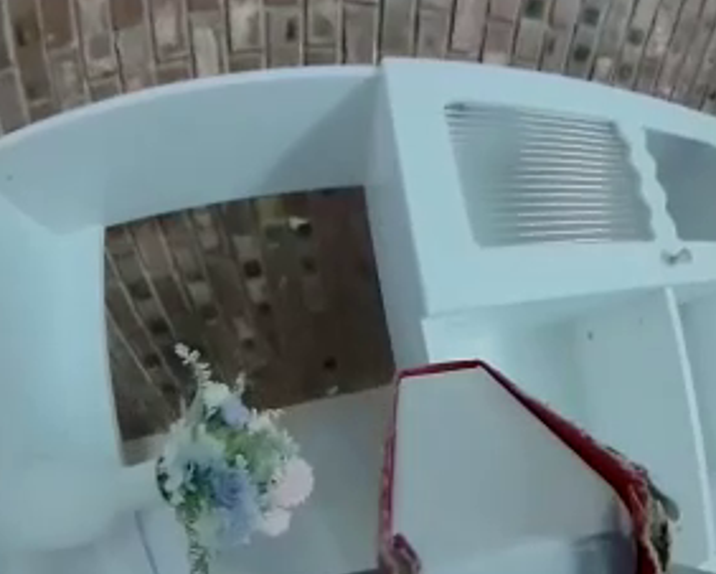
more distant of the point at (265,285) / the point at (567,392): the point at (265,285)
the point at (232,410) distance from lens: 45.7 cm
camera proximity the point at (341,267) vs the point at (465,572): the point at (465,572)
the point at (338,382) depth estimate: 111.3 cm
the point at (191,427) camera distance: 41.6 cm
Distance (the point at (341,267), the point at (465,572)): 84.3 cm
